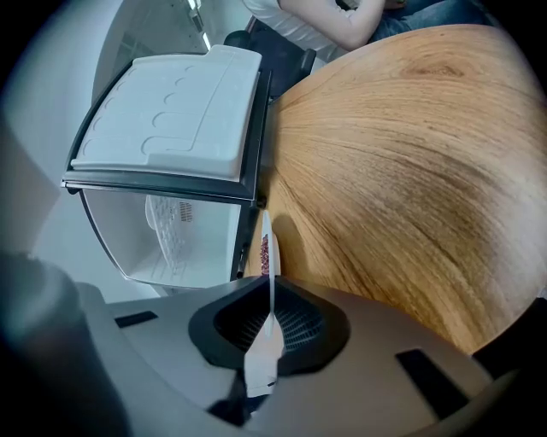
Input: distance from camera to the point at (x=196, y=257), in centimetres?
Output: Roughly 49.6 cm
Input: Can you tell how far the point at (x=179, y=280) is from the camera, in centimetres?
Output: Roughly 39.0 cm
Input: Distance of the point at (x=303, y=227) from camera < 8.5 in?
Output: Yes
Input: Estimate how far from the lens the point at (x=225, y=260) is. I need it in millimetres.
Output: Roughly 532 mm
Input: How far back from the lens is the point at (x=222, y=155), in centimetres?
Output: Roughly 16.5 cm
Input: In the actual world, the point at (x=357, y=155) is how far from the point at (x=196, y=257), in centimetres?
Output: Roughly 61.9 cm
